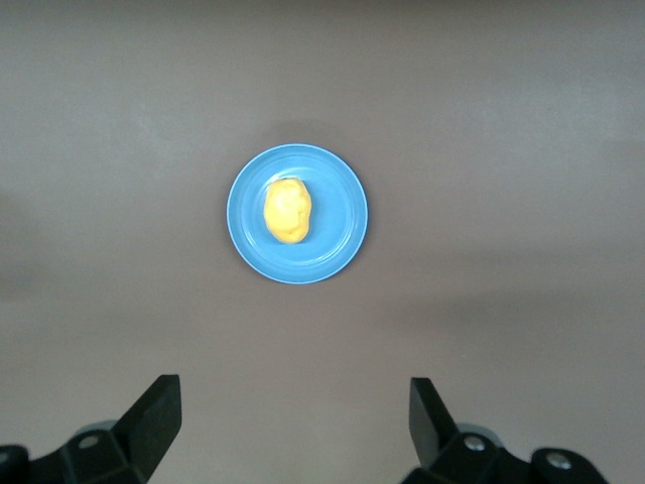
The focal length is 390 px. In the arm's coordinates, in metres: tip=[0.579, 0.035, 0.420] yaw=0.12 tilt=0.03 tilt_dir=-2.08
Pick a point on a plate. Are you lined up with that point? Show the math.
Plate: at (333, 242)
Going straight down, the gripper lands at: (320, 244)
Offset right in the image ≈ 0.019 m
Offset up in the image ≈ 0.003 m
Image right, in the arm's axes = (cos(yaw), sin(yaw)) = (cos(0.12), sin(0.12)) = (0.993, 0.120)
Image up, in the arm's axes = (-sin(yaw), cos(yaw)) = (-0.120, 0.993)
Move = offset right × image right + offset up × image up = 0.019 × (0.993, 0.120) + 0.003 × (-0.120, 0.993) = (0.019, 0.005) m
Target = tip + move = (0.579, 0.035) + (0.019, 0.005) = (0.598, 0.040) m
Distance to move = √(0.019² + 0.005²) = 0.01965 m
Lined up (within 0.02 m)? 0.01965 < 0.02, so yes
